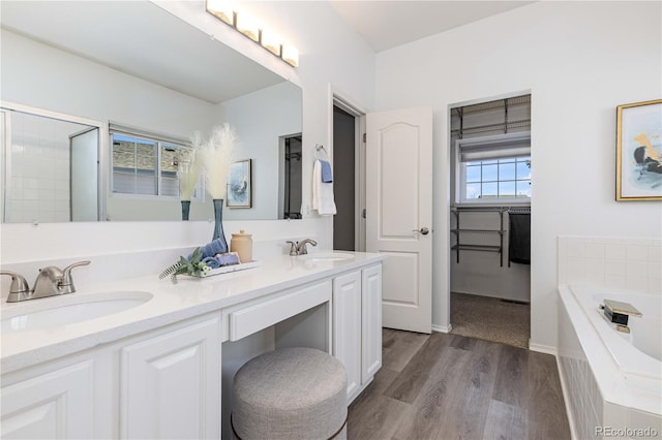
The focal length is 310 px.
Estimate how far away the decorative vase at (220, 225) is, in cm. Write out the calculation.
Edges: (221, 199), (225, 251)
Real size ≈ 23.6 cm
Size in the image = √((225 - 221)² + (251 - 199)²) = 52 px
Distance from the camera = focal length · real size / size in the image = 310 · 23.6 / 52 = 140.7 cm
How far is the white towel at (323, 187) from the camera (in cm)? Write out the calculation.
Edges: (319, 159), (325, 215)
Real size ≈ 39.8 cm
Size in the image = √((325 - 319)² + (215 - 159)²) = 56 px
Distance from the camera = focal length · real size / size in the image = 310 · 39.8 / 56 = 220.3 cm
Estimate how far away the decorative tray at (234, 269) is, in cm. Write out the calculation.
Edges: (202, 275), (260, 263)
Real size ≈ 24.8 cm
Size in the image = √((260 - 202)² + (275 - 263)²) = 59 px
Distance from the camera = focal length · real size / size in the image = 310 · 24.8 / 59 = 130.3 cm
